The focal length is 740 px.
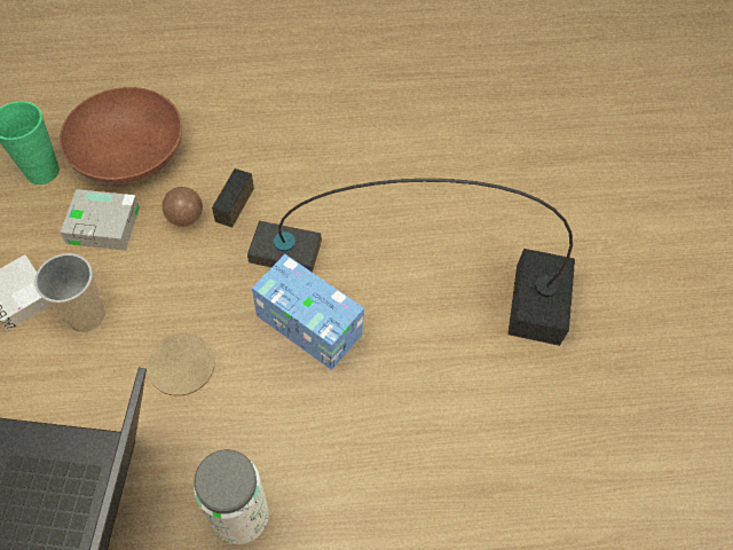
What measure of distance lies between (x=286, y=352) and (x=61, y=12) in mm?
778

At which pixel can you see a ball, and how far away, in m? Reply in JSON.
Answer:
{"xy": [182, 206], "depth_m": 0.997}

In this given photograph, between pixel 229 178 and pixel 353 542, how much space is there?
521 mm

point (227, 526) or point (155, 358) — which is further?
point (155, 358)

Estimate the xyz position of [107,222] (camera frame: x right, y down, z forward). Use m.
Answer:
(-0.360, -0.072, 1.001)

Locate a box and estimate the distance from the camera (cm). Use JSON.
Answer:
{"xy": [100, 219], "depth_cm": 100.4}

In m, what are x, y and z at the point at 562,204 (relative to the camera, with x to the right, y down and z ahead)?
(0.286, -0.103, 1.091)

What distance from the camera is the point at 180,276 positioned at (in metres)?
1.00

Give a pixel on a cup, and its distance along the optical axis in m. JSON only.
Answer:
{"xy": [30, 146], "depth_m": 0.991}

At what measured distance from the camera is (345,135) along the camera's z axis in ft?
3.75

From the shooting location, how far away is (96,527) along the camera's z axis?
0.61 meters

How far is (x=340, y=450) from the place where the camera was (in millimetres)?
884

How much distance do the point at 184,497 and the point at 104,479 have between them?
0.10 m

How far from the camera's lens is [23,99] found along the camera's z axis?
3.791 feet

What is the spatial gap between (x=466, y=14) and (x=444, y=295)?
22.46 inches

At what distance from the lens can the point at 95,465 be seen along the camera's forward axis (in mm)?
846

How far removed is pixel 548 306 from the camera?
0.95 metres

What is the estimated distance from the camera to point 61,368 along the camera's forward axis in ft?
3.02
